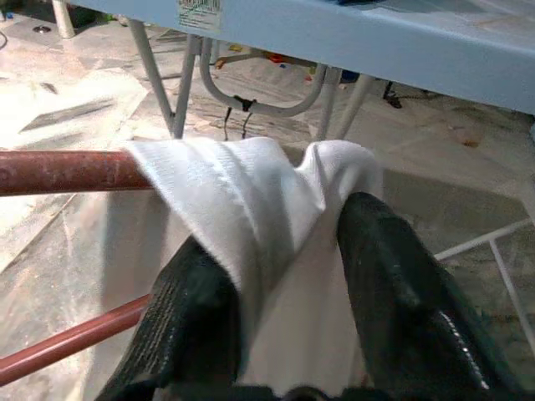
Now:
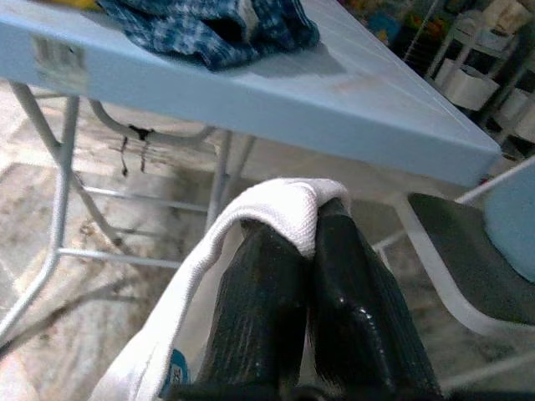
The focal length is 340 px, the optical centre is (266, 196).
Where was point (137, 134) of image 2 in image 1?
[241, 105]
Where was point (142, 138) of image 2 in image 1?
[245, 108]
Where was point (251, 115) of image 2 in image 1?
[377, 53]
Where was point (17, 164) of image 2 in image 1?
[136, 136]
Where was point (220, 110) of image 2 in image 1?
[344, 48]
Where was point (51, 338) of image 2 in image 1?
hidden
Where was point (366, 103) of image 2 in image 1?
[515, 38]
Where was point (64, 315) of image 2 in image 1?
hidden
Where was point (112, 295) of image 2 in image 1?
hidden
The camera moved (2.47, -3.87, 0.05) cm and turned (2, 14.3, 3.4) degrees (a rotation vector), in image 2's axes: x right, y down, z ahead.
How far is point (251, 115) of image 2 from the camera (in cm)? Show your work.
In image 1: (377, 53)
Lens distortion: small
Without the rotation = (377, 53) rotated by (-2, -14.3, -3.4) degrees = (280, 69)
Shift in y = 69 - 115 = -46 px
Pixels from centre = 69 - 196 = -127 px
Depth = (focal length * move down - pixels from centre * move ahead) / shift = (340 * (-3.87) - (-127) * 0.05) / (-46) = (-1315.8 - (-6.35)) / (-46) = -1309.45 / (-46) = 28.5 cm
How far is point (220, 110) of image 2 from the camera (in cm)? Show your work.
In image 1: (344, 48)
Lens distortion: small
Without the rotation = (344, 48) rotated by (-2, -14.3, -3.4) degrees = (249, 63)
Shift in y = 63 - 110 = -47 px
Pixels from centre = 63 - 196 = -133 px
Depth = (focal length * move down - pixels from centre * move ahead) / shift = (340 * (-3.87) - (-133) * 0.05) / (-47) = (-1315.8 - (-6.65)) / (-47) = -1309.15 / (-47) = 27.9 cm
